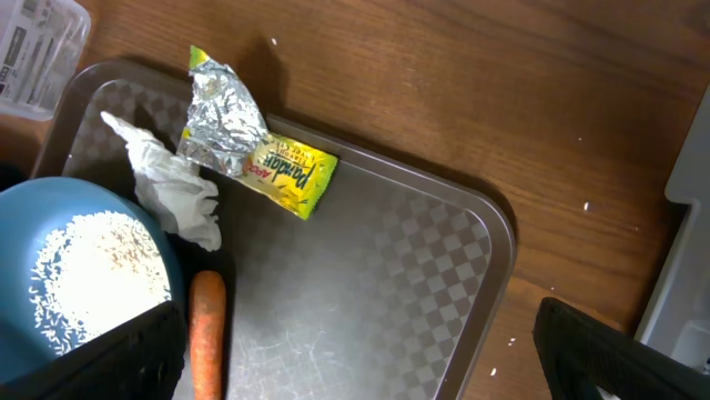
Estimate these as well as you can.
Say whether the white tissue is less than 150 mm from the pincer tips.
No
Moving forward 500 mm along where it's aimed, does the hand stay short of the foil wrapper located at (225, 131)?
No
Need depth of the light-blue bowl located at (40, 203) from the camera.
Roughly 301 mm
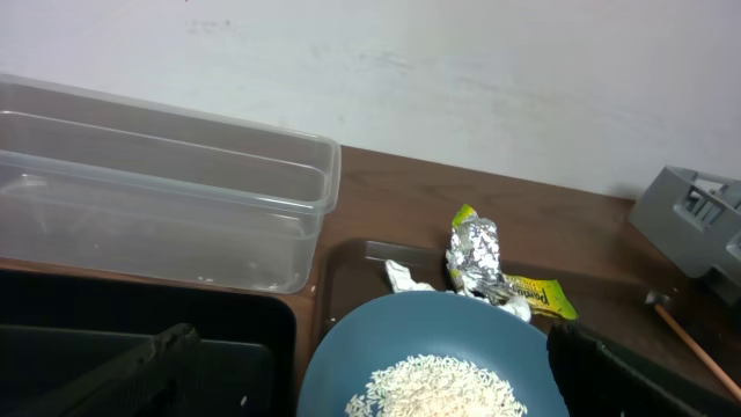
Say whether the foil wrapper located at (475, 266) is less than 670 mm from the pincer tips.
Yes
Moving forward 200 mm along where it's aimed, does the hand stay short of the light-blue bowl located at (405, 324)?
No
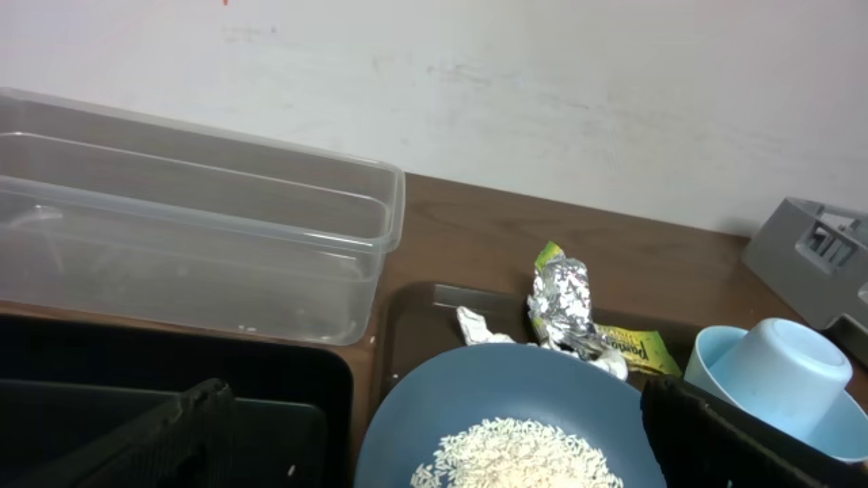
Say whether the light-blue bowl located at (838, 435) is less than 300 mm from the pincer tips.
No
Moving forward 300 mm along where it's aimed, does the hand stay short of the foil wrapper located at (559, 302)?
No
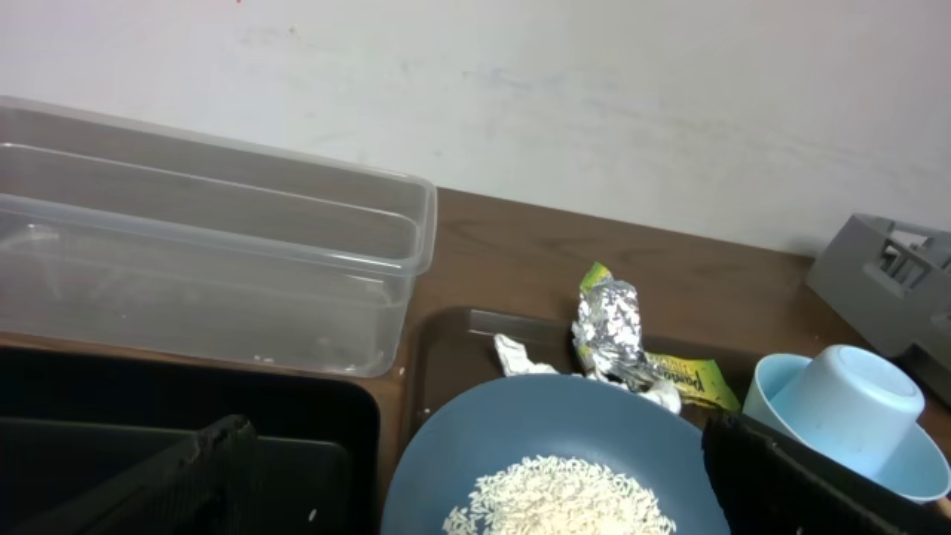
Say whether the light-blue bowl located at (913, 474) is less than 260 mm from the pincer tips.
No
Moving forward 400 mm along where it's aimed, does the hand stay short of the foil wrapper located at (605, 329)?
No
